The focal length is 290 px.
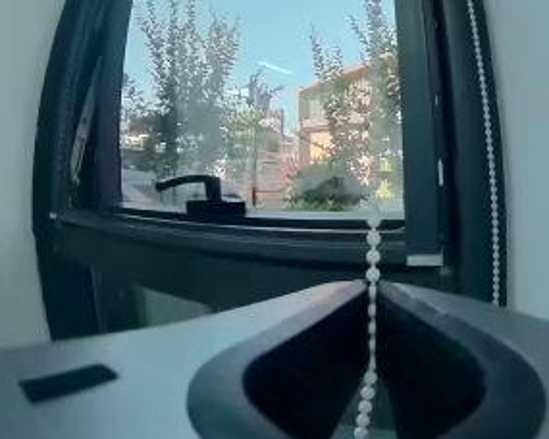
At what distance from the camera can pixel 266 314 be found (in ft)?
0.293

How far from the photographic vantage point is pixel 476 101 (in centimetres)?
16.8

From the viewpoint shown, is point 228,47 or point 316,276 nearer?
point 316,276

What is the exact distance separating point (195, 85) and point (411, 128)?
40.7 centimetres

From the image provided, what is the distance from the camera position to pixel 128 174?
2.047ft

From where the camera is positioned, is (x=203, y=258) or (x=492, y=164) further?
(x=203, y=258)

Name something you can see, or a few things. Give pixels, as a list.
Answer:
- chain [374,43]
- window handle [214,189]

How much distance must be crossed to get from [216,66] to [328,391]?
50.1 centimetres

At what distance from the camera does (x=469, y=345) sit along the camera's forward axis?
6.1cm

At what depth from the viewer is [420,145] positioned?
227 millimetres

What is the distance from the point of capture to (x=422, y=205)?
23.3cm

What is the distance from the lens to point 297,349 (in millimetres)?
81

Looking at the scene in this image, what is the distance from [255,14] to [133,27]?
33.7 centimetres

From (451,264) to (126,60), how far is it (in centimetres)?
71.8

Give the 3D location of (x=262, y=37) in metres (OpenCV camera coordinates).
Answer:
(-0.034, -0.282, 0.415)

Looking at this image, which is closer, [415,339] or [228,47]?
[415,339]

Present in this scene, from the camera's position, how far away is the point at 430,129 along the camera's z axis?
8.69 inches

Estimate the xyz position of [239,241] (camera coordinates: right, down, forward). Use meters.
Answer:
(-0.038, 0.024, 0.336)
